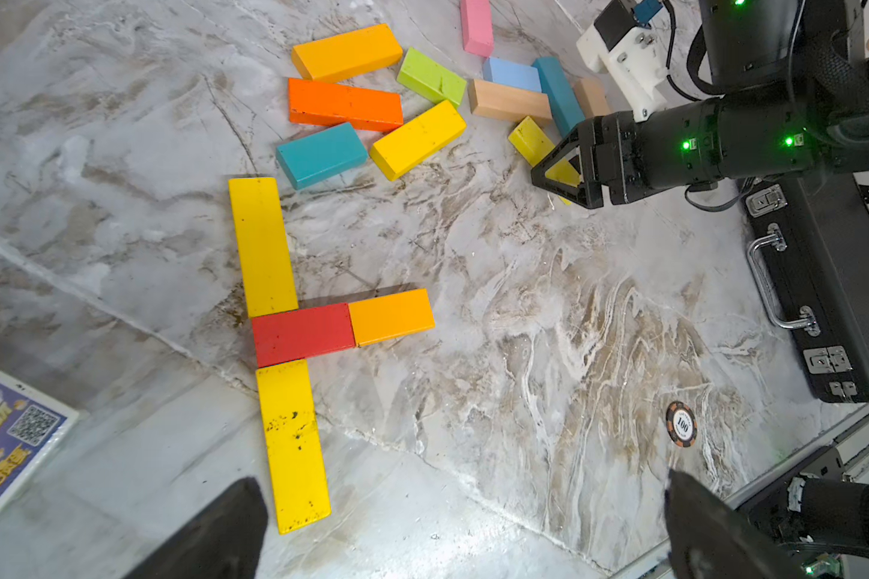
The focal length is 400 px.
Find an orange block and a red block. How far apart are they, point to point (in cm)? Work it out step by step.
Orange block: at (323, 103), depth ≈ 31.5 cm
Red block: at (299, 333), depth ≈ 26.4 cm
Offset in the image plane ≈ 16.0 cm
Depth offset = 31.5 - 26.4 = 5.1 cm
Distance = sqrt(offset in the image plane^2 + depth offset^2) = sqrt(16.0^2 + 5.1^2) = 16.8 cm
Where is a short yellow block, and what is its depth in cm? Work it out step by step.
Pixel: (336, 58)
Edge pixels: (297, 68), (397, 42)
Size in pixels = sqrt((397 - 297)^2 + (68 - 42)^2) = 103 px
Physical size ≈ 9.1 cm
Distance = focal length * physical size / size in pixels = 400 * 9.1 / 103 = 35.3 cm
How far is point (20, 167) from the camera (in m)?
0.237
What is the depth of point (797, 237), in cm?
49.1
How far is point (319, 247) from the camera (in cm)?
29.8
